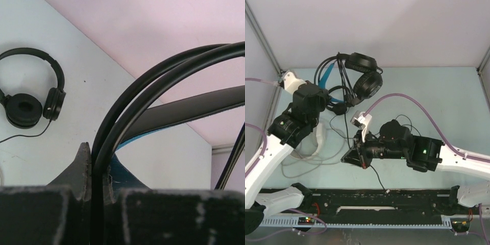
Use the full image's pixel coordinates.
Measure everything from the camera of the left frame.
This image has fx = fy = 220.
**Which is nearer to us in this shot, point <57, 123> or the small all-black on-ear headphones at pixel <29, 97>? Reply in plain English.**
The small all-black on-ear headphones at pixel <29, 97>, I think.

**Guess how far point <58, 144> is from the lens. I need it in mm. Reply in plain English.**
It's about 484 millimeters away.

**What's the distance between point <57, 123> and the small all-black on-ear headphones at pixel <29, 97> in mm? Reply in plain English.**
Best guess: 94 millimeters.

